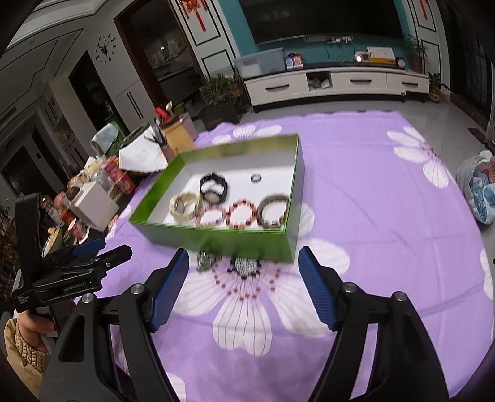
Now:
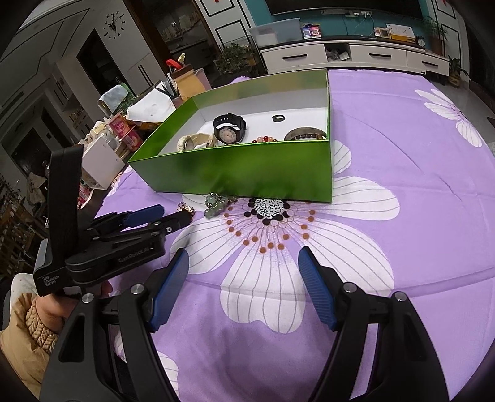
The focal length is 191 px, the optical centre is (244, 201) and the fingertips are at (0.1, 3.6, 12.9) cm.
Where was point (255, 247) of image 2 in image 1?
[236, 297]
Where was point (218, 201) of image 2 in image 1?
[207, 260]
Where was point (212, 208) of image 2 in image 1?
[202, 266]
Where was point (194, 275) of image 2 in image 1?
[192, 316]
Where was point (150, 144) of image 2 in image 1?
[145, 201]
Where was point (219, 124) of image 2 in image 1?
[204, 185]
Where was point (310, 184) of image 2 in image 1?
[277, 247]
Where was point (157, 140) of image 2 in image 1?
[152, 197]
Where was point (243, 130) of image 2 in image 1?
[225, 191]
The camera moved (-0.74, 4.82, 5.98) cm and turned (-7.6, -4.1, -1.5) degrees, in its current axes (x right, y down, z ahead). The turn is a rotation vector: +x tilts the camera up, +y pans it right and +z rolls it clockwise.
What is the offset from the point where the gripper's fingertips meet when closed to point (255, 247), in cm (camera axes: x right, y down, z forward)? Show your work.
Match in image 1: (236, 297)
Lens distortion: too large to triangulate
Estimated depth ≈ 17.6 cm
Right of the camera ≈ 1.0 cm
Down from the camera ≈ 4.4 cm
From the fingertips = (right, down, depth) - fingertips = (1.0, 4.4, 17.6) - (0.1, 3.6, 12.9) = (0.9, 0.8, 4.7) cm
If I closed now, would that point be between the fingertips? no
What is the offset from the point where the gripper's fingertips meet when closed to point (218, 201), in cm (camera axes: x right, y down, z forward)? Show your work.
Match in image 1: (207, 260)
Lens distortion: too large to triangulate
Estimated depth ≈ 21.4 cm
Right of the camera = (x - centre x) × depth / focal length = (218 - 244) × 21.4 / 191 = -2.9 cm
Down from the camera = (y - centre y) × depth / focal length = (201 - 201) × 21.4 / 191 = 0.0 cm
From the fingertips = (right, down, depth) - fingertips = (-2.9, 0.0, 21.4) - (0.1, 3.6, 12.9) = (-3.0, -3.6, 8.5) cm
If I closed now, would that point be between the fingertips? no
